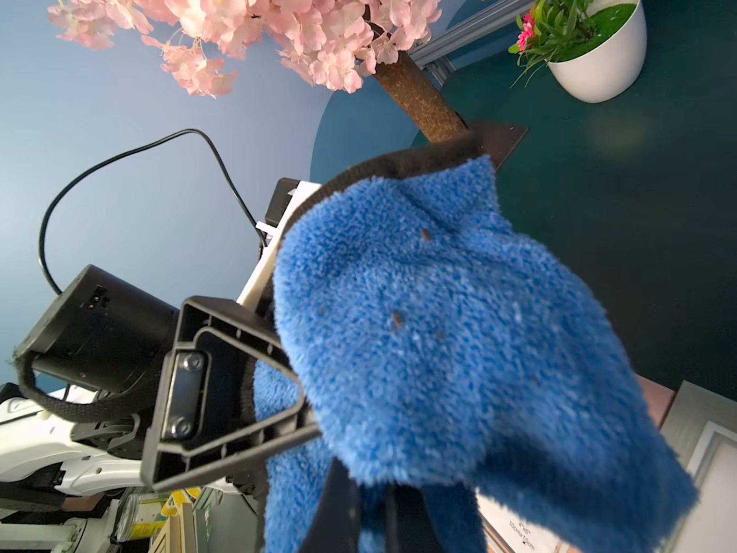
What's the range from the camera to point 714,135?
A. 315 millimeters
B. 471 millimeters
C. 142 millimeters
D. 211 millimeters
A
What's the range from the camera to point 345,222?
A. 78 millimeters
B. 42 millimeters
A
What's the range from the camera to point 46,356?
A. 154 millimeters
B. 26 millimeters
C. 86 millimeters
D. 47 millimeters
A
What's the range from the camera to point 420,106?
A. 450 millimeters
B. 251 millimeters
A
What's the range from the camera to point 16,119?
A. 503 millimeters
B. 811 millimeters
A
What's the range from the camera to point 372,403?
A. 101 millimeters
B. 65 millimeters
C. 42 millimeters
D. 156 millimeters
B
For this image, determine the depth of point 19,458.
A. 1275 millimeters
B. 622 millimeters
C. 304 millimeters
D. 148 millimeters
C
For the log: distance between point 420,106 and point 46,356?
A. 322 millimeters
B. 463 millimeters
B
